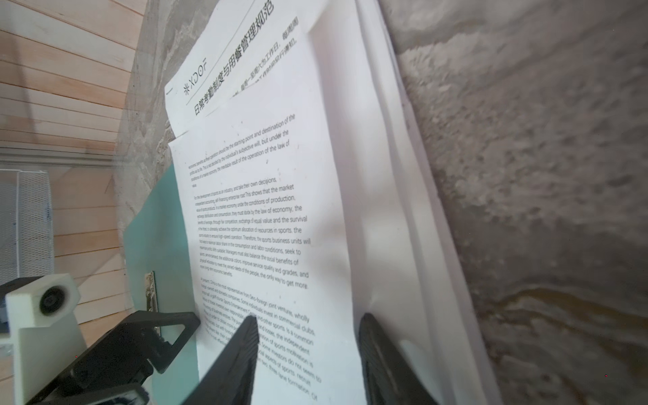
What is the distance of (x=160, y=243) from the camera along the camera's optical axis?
0.327 meters

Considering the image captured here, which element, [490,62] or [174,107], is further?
[174,107]

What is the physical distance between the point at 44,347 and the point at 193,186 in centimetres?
16.7

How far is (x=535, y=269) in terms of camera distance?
6.1 centimetres

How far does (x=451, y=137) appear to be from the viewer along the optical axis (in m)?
0.072

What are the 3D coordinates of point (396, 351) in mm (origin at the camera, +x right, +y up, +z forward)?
(28, -46, 72)

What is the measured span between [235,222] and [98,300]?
2.670 ft

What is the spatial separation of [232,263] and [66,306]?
0.161 meters

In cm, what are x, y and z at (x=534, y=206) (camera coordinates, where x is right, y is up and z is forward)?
(6.0, -0.2, 6.0)

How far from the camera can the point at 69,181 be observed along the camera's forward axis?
0.693 m

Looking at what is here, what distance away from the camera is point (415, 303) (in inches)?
3.23

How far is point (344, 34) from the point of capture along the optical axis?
0.096 meters

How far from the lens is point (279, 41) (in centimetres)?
12.5

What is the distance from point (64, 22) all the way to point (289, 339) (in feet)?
1.837

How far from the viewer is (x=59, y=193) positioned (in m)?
0.673

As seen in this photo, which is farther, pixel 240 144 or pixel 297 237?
pixel 240 144

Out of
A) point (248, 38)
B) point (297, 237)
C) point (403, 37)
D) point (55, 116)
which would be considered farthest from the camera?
point (55, 116)

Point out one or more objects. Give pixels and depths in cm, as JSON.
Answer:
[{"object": "top sheet", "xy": [262, 176], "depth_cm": 13.9}]
